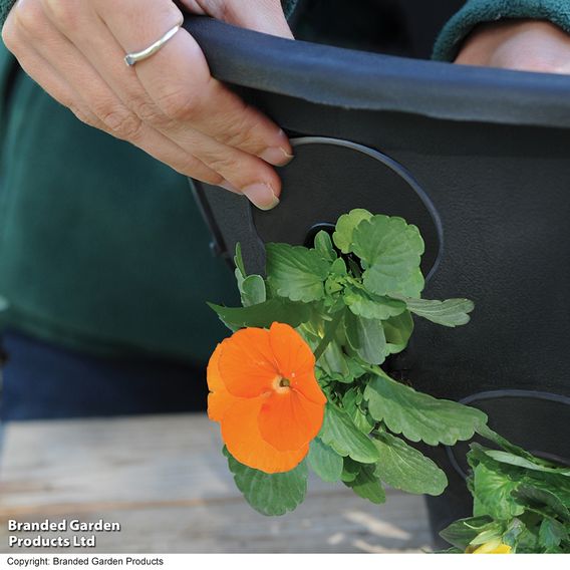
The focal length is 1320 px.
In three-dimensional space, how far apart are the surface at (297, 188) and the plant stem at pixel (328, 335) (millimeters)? 55
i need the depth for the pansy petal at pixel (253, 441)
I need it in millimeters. 394
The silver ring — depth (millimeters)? 403
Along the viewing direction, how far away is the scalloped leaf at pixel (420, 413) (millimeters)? 401
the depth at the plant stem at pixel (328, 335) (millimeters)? 407
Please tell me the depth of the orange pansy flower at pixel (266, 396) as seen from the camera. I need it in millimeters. 394
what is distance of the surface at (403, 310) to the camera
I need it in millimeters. 395
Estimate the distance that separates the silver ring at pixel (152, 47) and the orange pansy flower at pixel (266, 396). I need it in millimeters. 112
